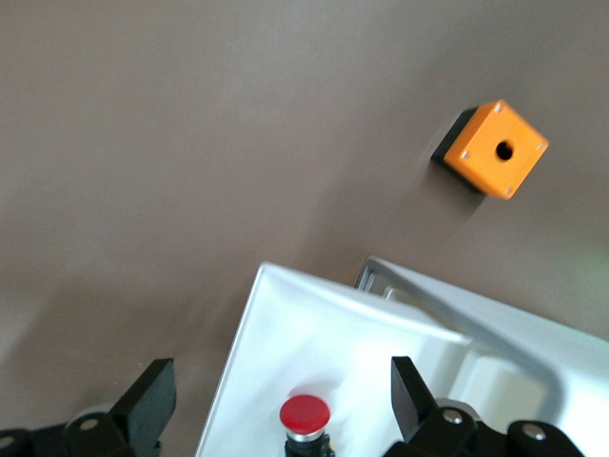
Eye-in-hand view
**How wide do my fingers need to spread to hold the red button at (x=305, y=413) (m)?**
0.036 meters

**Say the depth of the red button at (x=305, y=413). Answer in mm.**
268 millimeters

